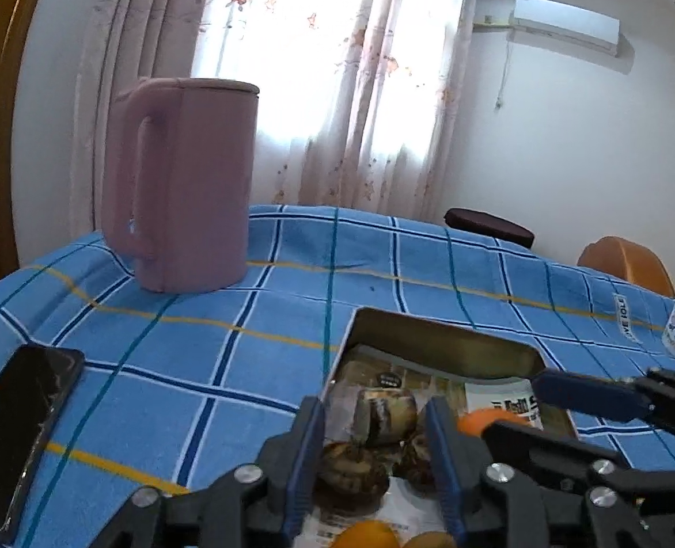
> Say how far the surface at (332, 191) is from the surface at (522, 86). Measure in meters.
About 1.86 meters.
> Looking at this photo, would you say the surface at (332, 191) is nearer to the camera than the surface at (220, 384)?
No.
> Quick one: the surface at (650, 323) nearer the lens than the surface at (637, 187)?
Yes.
> hey which is further back, the surface at (426, 498) or the surface at (522, 86)
The surface at (522, 86).
